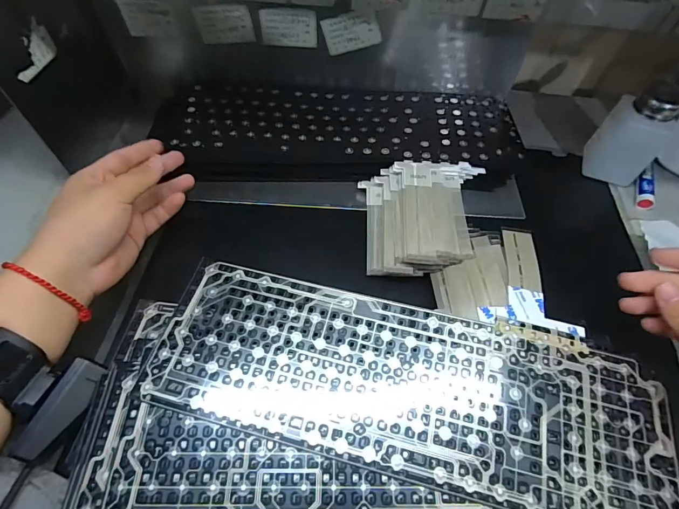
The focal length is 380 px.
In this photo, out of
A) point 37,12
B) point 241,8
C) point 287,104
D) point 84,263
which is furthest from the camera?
point 287,104

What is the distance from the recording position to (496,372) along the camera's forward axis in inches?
10.93

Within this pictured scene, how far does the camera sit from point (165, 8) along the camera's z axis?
1.340ft

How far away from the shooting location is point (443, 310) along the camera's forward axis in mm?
307

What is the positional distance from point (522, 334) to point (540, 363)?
23 mm

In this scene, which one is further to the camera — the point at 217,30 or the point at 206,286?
the point at 217,30

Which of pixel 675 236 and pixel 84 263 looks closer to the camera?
pixel 84 263

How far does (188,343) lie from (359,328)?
0.13 meters

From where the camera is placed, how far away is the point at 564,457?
0.830 feet

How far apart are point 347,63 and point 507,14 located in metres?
0.18

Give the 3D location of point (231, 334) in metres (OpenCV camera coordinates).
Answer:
(-0.083, 0.061, 0.294)

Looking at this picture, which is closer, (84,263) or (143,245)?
(84,263)

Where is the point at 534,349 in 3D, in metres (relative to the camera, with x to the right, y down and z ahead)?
(0.146, 0.071, 0.287)

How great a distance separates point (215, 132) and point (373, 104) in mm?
187

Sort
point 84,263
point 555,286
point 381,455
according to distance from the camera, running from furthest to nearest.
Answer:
point 555,286 > point 84,263 > point 381,455

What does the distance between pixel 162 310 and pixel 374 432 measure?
0.19 meters

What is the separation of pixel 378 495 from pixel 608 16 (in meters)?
0.60

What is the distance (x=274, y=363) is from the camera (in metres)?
0.28

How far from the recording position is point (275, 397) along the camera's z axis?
269 millimetres

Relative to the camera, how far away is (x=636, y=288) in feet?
0.90

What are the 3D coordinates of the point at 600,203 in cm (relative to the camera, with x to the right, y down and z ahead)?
(30.7, -6.1, 45.0)

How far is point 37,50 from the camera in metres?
0.34

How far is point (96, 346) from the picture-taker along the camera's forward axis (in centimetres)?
31.2
